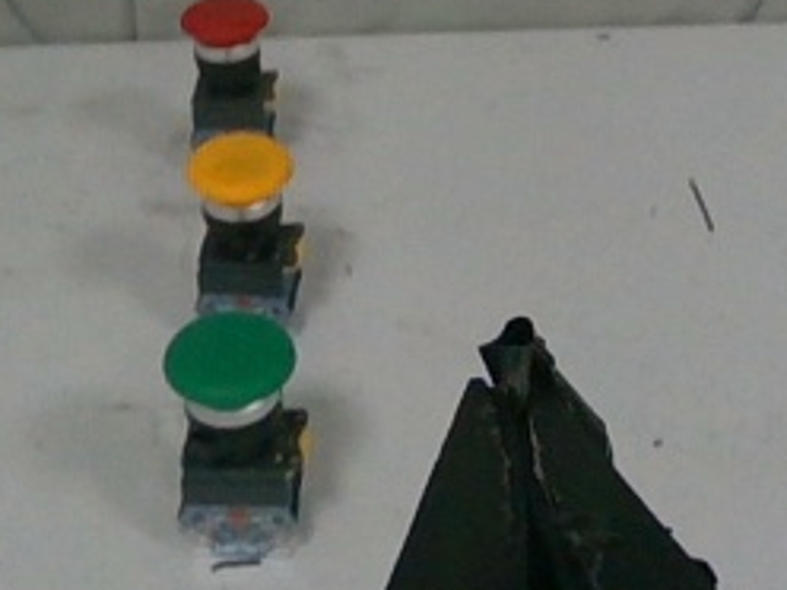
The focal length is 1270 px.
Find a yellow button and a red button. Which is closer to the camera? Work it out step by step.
Yellow button: at (242, 166), depth ≈ 45.1 cm
Red button: at (220, 23), depth ≈ 54.4 cm
Compare the depths: 45.1 < 54.4
Closer: yellow button
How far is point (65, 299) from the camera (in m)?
0.508
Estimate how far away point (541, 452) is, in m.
0.088
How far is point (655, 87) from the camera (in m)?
0.636
